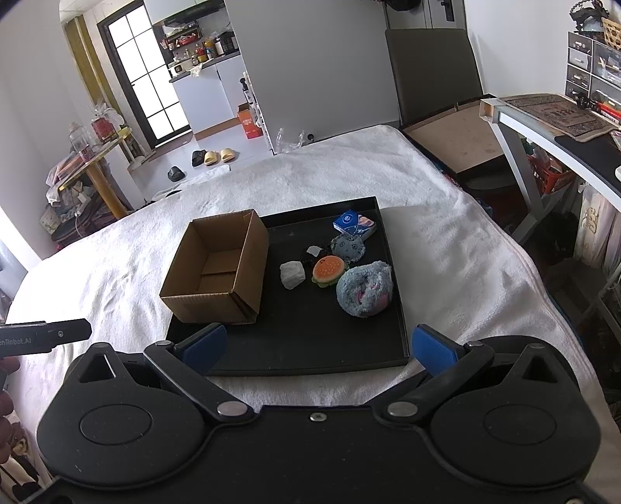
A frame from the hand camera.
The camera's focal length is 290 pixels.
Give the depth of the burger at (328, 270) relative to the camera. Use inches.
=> Roughly 18.0 in.
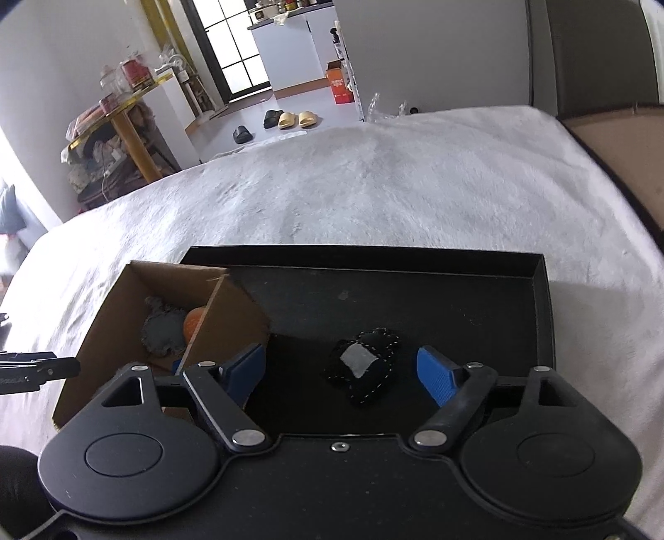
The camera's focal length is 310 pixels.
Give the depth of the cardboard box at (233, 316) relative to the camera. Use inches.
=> Roughly 8.4 in.
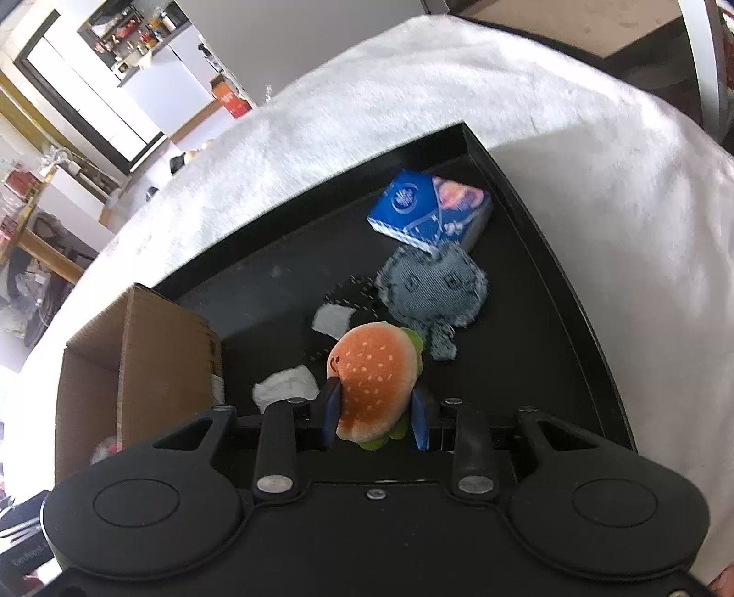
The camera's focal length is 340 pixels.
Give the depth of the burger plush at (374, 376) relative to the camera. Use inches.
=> Roughly 5.1 in.
